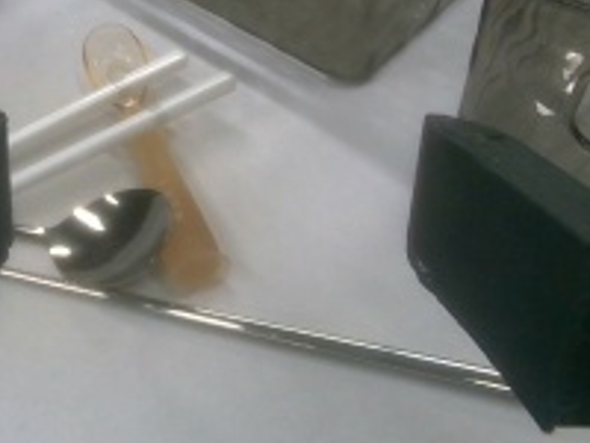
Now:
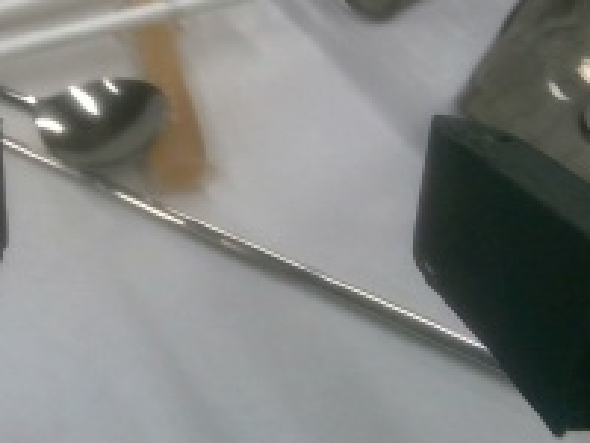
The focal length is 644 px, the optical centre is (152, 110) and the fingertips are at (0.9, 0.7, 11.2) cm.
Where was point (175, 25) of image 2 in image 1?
[164, 129]
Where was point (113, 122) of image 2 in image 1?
[120, 234]
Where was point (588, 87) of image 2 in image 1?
[567, 96]
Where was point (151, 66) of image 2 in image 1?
[149, 173]
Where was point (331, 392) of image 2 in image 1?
out of view
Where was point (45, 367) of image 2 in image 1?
out of view
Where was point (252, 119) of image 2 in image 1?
[257, 203]
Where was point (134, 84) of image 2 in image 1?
[134, 193]
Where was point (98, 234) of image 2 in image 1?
[127, 349]
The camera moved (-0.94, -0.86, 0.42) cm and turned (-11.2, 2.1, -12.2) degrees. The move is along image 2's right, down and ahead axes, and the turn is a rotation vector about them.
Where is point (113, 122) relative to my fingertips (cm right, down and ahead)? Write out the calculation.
Match in image 1: (120, 234)
Lens distortion: small
Corrected for the turn = (120, 234) rotated by (11.2, -2.1, 12.2) degrees = (85, 96)
Parallax in x = 85 − 113 = -28 px
Pixels from centre = 85 − 152 = -67 px
Depth = (focal length × move right − pixels from centre × move ahead) ÷ parallax = (644 × (-0.94) − (-67) × 0.42) ÷ (-28) = (-605.36 − (-28.14)) ÷ (-28) = -577.22 ÷ (-28) = 20.6 cm
Right of the camera = (x − centre x) × depth ÷ focal length = (113 − 152) × 20.6 ÷ 644 = -1.2 cm
Down from the camera = (y − centre y) × depth ÷ focal length = (122 − 110) × 20.6 ÷ 644 = 0.4 cm
Offset = (right, down, depth) − fingertips = (-1.2, 0.4, 20.6) − (0.9, 0.7, 11.2) = (-2.1, -0.3, 9.4) cm
Would the fingertips close on that exact spot? no
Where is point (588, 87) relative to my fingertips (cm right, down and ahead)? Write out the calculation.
Match in image 1: (567, 96)
Lens distortion: small
Corrected for the turn = (567, 96) rotated by (11.2, -2.1, 12.2) degrees = (545, 56)
Parallax in x = 545 − 588 = -43 px
Pixels from centre = 545 − 152 = 393 px
Depth = (focal length × move right − pixels from centre × move ahead) ÷ parallax = (644 × (-0.94) − 393 × 0.42) ÷ (-43) = (-605.36 − 165.06) ÷ (-43) = -770.42 ÷ (-43) = 17.9 cm
Right of the camera = (x − centre x) × depth ÷ focal length = (588 − 152) × 17.9 ÷ 644 = 12.1 cm
Down from the camera = (y − centre y) × depth ÷ focal length = (87 − 110) × 17.9 ÷ 644 = -0.6 cm
Offset = (right, down, depth) − fingertips = (12.1, -0.6, 17.9) − (0.9, 0.7, 11.2) = (11.2, -1.3, 6.7) cm
Would the fingertips close on that exact spot? no
